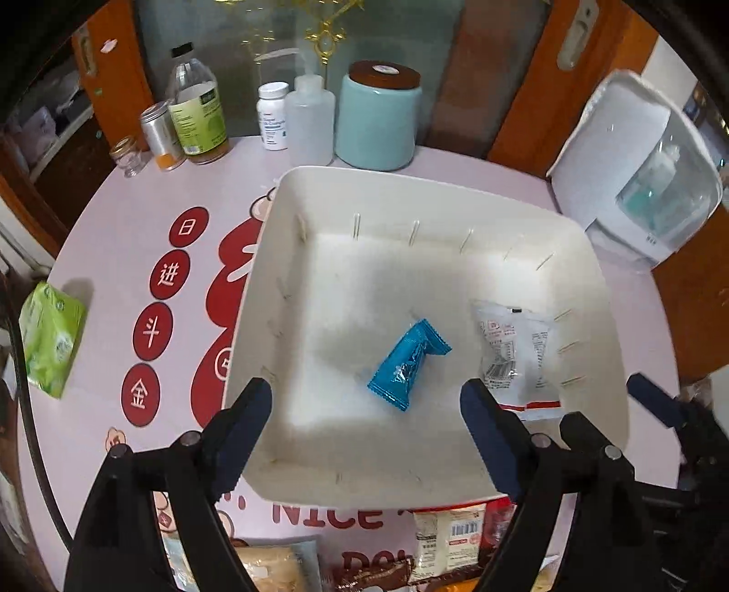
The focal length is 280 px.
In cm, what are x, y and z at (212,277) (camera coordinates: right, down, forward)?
(-15.5, -3.2, 25.9)

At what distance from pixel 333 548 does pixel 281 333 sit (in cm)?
19.5

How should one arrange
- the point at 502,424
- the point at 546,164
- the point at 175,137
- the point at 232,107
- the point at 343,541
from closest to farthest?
the point at 502,424, the point at 343,541, the point at 175,137, the point at 232,107, the point at 546,164

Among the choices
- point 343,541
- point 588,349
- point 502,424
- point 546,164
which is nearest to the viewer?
point 502,424

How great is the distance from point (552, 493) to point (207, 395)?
0.821ft

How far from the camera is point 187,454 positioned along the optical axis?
2.39 inches

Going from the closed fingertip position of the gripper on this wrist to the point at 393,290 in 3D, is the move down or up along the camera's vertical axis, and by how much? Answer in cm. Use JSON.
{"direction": "up", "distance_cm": 5.2}

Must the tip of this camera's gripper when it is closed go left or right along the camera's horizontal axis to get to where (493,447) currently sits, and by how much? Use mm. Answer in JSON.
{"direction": "right", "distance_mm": 43}

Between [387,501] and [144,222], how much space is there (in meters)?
0.41

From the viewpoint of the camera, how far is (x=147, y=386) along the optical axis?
0.20 meters

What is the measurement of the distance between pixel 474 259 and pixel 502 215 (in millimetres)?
66

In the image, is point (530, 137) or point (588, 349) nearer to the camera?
point (588, 349)

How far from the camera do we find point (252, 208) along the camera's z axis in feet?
0.99

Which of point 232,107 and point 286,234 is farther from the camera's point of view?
point 232,107

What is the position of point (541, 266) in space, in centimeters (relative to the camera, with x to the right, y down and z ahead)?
(22.1, -5.2, 29.2)

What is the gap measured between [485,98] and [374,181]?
0.31m

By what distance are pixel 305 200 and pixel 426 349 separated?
172 millimetres

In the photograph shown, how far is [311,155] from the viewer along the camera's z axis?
0.32 metres

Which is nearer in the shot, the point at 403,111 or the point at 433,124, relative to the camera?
the point at 403,111

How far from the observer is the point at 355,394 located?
22.8 centimetres

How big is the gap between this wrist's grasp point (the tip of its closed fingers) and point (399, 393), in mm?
97

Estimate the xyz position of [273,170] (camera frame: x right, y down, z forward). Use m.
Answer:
(-0.120, -0.185, 0.332)

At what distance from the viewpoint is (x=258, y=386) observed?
100mm

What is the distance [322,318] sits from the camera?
9.96 inches

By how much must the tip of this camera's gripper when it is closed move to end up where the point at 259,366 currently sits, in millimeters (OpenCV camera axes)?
(-71, 5, 52)

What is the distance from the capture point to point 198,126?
269mm

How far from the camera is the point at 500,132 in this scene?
36.3cm
